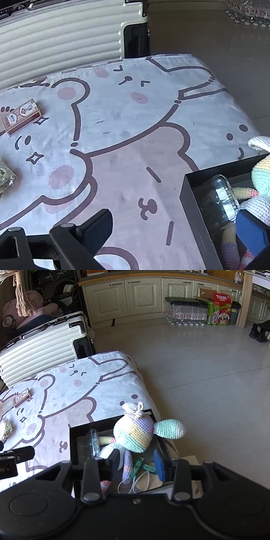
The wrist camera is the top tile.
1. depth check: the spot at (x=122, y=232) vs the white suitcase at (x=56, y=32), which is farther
the white suitcase at (x=56, y=32)
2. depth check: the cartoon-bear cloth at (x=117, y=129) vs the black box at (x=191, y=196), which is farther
the cartoon-bear cloth
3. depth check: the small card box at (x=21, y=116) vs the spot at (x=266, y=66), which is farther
the spot at (x=266, y=66)
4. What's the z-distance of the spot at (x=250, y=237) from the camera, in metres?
0.107 m
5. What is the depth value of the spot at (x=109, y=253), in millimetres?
305 mm
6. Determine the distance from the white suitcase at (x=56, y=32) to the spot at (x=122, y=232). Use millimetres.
464 mm
